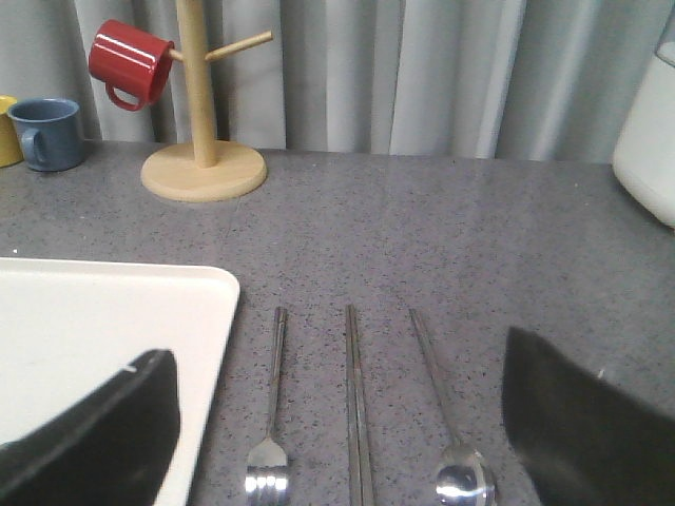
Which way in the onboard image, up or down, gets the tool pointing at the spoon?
Down.
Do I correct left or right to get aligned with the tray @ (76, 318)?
Left.
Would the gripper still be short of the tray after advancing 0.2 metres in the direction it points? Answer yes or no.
Yes.
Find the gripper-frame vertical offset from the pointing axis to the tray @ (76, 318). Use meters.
Down: 0.135 metres.
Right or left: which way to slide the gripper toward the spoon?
Right.
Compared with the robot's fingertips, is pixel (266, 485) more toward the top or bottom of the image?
Bottom.
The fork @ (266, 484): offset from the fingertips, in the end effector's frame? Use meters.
Left: 0.045 metres / down: 0.174 metres / forward: 0.143 metres.
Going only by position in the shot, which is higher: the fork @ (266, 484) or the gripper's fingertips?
The gripper's fingertips.
